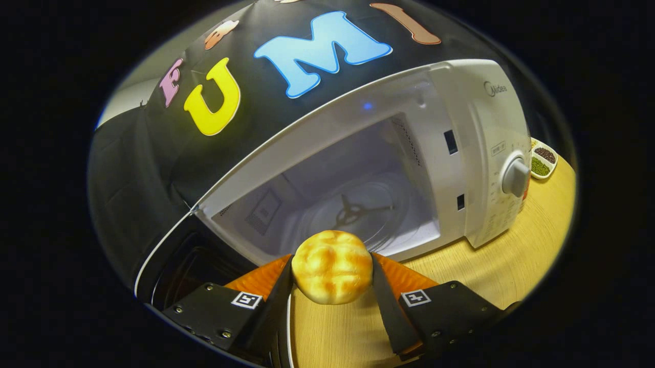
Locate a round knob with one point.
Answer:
(515, 177)

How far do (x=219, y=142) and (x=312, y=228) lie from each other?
517 mm

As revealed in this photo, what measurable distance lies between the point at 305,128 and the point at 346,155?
0.267 meters

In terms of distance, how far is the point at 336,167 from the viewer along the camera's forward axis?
380 millimetres

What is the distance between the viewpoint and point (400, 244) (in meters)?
0.199

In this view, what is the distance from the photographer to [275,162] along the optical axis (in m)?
0.125

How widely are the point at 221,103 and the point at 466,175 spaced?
2.262ft

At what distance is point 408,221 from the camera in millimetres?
223

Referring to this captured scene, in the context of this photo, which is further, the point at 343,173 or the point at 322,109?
the point at 343,173

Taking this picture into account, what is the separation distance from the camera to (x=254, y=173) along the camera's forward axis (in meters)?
0.133

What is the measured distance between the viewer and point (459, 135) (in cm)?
9.6

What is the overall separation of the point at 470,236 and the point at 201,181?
888 millimetres

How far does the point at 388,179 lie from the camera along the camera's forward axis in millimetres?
323

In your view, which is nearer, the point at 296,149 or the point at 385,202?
the point at 296,149

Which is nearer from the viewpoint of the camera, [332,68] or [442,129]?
[442,129]

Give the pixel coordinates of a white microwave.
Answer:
(481, 153)

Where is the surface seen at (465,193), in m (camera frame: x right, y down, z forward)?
(0.133, 0.004, 0.130)

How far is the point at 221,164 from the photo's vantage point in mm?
546

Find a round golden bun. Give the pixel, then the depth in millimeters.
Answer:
[331, 266], 107 millimeters

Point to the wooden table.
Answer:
(511, 256)

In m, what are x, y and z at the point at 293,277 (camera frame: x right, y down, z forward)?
(-0.030, 0.077, 0.111)

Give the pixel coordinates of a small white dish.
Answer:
[544, 158]
